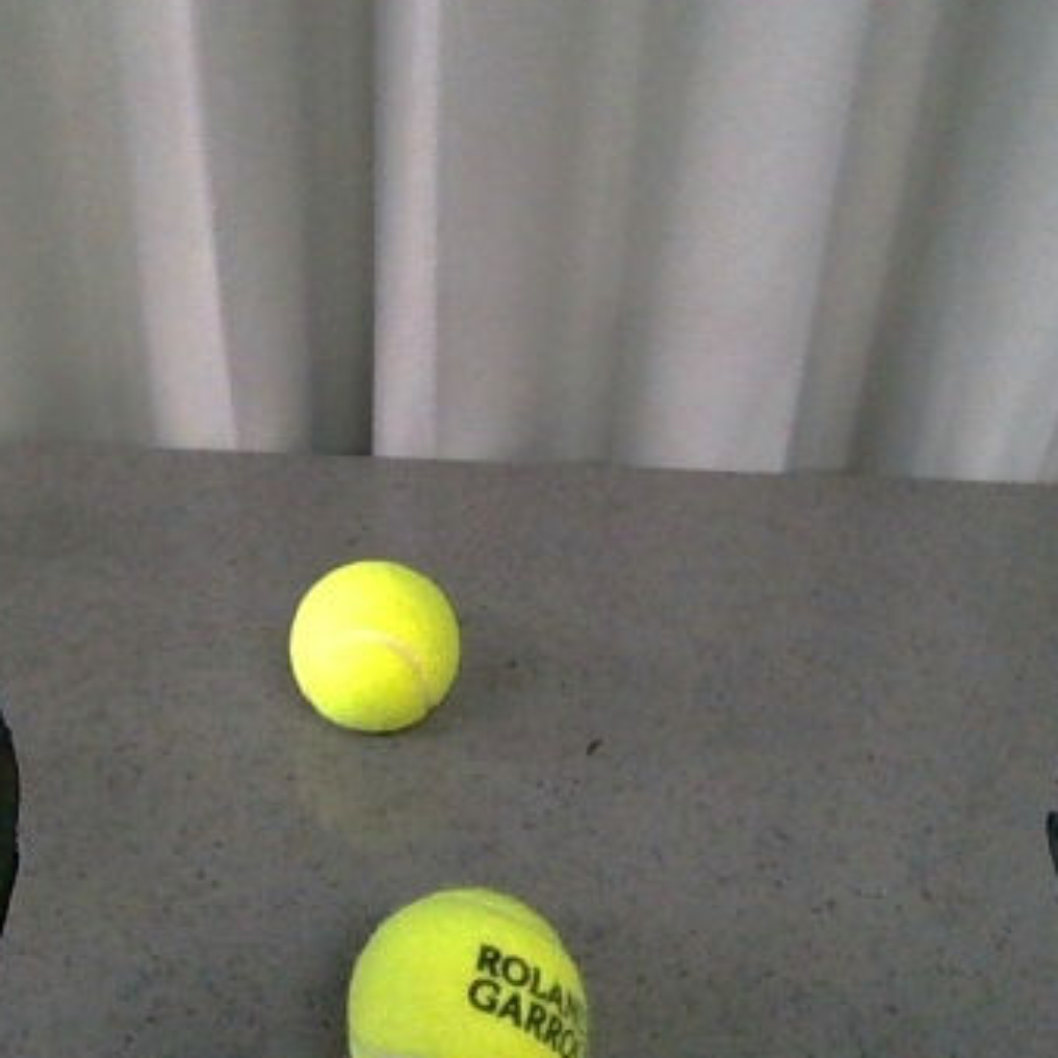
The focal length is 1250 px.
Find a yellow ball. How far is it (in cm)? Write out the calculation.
Location: (469, 1025)
Edge pixels: (351, 1020), (588, 1020)
Span in the image = 588 - 351 = 237 px
True span ≈ 6.5 cm
Distance = focal length · true span / span in the image = 1250 · 6.5 / 237 = 34.3 cm
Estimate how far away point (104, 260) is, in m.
0.683
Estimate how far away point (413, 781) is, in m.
0.482
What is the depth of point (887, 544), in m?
0.646
